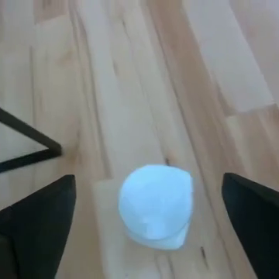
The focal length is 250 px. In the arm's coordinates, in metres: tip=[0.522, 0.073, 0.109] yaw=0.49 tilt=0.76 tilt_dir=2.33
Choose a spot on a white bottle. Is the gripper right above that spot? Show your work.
White bottle: pixel (156, 205)
Where the gripper would land: (155, 194)
Gap right in the image: about 0.000 m
Gap up in the image: about -0.006 m
Image right, in the arm's axes = (cos(yaw), sin(yaw)) = (cos(0.49), sin(0.49)) = (0.882, 0.471)
Image up, in the arm's axes = (-sin(yaw), cos(yaw)) = (-0.471, 0.882)
Move = gap right * image right + gap up * image up = 0.000 * (0.882, 0.471) + (-0.006) * (-0.471, 0.882) = (0.003, -0.005) m
Target = tip + move = (0.522, 0.073) + (0.003, -0.005) = (0.525, 0.068) m
Distance to move = sqrt(0.003^2 + (-0.005)^2) = 0.006 m
Lined up (within 0.02 m)? 0.006 < 0.02, so yes
